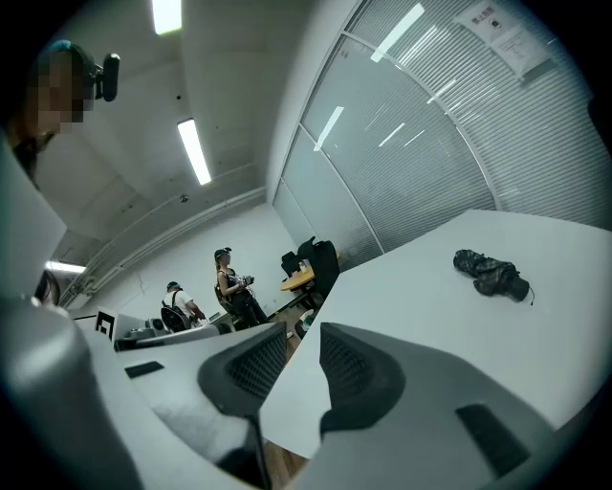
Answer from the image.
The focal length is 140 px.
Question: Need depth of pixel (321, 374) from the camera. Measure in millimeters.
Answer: 300mm.

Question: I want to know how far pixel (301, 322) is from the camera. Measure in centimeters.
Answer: 115cm.

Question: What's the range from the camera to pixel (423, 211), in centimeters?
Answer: 90cm.

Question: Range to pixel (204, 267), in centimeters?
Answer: 266cm.

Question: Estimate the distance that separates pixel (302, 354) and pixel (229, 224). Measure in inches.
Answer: 124in.

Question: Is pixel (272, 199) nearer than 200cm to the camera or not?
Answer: No.

